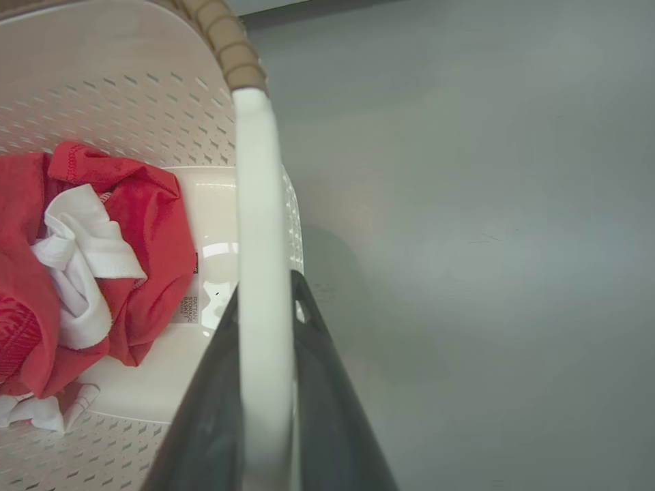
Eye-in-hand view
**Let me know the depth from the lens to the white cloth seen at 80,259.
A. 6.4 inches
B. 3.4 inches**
A.

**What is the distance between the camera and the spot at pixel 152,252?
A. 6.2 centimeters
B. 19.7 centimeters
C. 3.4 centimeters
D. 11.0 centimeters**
B.

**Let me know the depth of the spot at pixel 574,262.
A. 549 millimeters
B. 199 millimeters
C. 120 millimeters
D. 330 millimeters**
B.

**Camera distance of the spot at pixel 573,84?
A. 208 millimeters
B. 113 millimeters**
A.

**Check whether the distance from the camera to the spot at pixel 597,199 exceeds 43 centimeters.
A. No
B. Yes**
A.

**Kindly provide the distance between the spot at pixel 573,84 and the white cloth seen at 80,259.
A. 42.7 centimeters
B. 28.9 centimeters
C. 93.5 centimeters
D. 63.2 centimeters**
B.

